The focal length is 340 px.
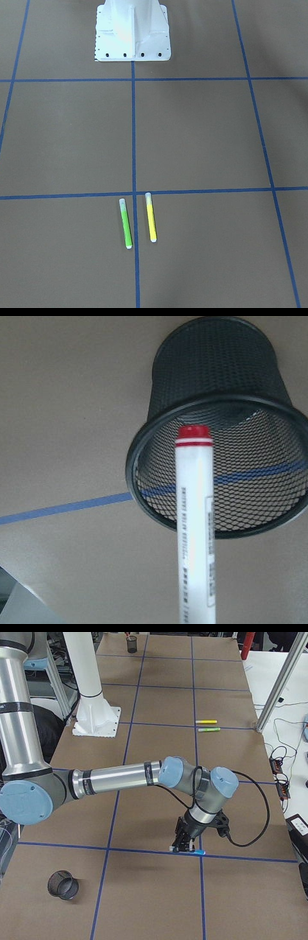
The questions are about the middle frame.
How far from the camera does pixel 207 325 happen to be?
7.96 inches

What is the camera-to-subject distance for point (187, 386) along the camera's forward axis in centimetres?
16.2

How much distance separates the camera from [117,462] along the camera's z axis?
0.30 meters

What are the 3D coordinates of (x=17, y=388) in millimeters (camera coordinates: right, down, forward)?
(-100, -60, 256)

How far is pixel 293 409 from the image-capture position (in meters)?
0.14

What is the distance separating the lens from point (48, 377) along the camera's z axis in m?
0.25

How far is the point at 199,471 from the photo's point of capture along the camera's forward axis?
0.12 metres

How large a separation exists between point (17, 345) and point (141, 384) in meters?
0.09

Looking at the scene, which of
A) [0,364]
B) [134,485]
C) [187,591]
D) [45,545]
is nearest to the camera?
[187,591]

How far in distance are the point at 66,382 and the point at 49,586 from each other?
0.29 meters

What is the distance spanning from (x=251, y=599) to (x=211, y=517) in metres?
0.35

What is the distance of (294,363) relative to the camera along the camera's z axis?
8.69 inches

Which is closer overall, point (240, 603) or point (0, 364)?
point (0, 364)

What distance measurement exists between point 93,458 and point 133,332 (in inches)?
4.59

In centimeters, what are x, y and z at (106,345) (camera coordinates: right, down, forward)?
(-3.1, -8.2, 22.8)

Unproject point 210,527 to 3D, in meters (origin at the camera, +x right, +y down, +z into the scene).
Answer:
(0.020, 0.021, 0.121)

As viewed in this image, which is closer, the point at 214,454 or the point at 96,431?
the point at 214,454

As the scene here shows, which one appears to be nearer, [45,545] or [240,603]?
[45,545]

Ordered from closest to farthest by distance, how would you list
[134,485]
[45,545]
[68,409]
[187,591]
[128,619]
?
1. [187,591]
2. [134,485]
3. [68,409]
4. [45,545]
5. [128,619]

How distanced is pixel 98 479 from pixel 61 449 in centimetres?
4.3

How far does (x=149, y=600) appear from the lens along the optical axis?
0.45 m

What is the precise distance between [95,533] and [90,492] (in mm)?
59

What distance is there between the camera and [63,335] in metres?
0.23
